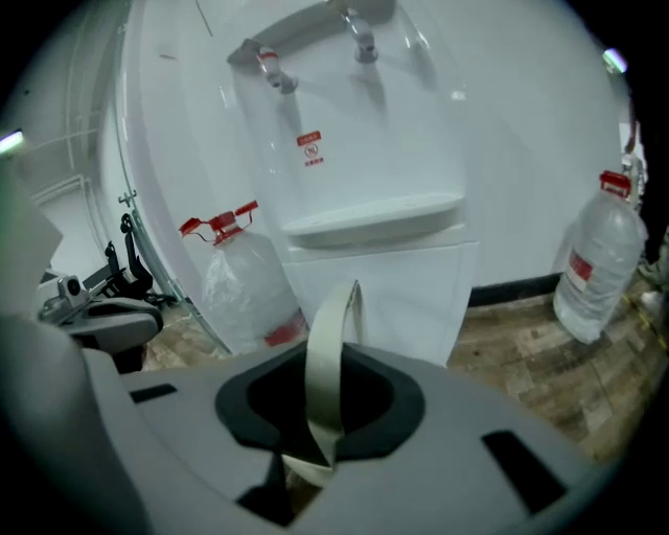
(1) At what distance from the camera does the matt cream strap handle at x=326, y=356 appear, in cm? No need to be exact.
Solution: Roughly 9 centimetres.
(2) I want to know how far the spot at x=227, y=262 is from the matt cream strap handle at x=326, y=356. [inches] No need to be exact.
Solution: Roughly 10 inches in a straight line.
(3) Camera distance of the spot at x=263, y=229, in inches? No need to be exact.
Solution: I'd say 15 inches.
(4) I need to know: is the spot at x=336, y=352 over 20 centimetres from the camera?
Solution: nope
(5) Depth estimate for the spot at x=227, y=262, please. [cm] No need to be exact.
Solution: Close to 26 centimetres.
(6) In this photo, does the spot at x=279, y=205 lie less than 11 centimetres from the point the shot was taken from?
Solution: nope
